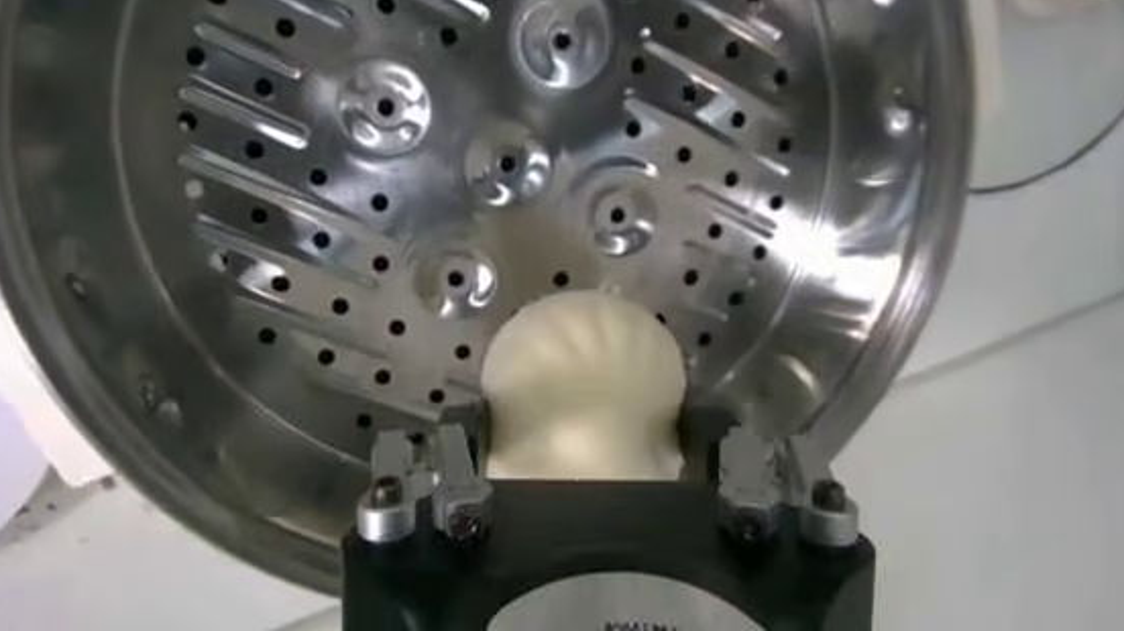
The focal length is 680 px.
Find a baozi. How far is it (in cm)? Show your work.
Position in the image: (581, 387)
Endpoints: (483, 384), (685, 384)
Size in pixels = 685 - 483 = 202 px
True size ≈ 7.0 cm
Depth = focal length × true size / size in pixels = 680 × 7.0 / 202 = 23.6 cm
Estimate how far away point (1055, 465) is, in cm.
55.4
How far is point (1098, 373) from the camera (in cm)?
53.8
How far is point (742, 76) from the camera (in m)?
0.275
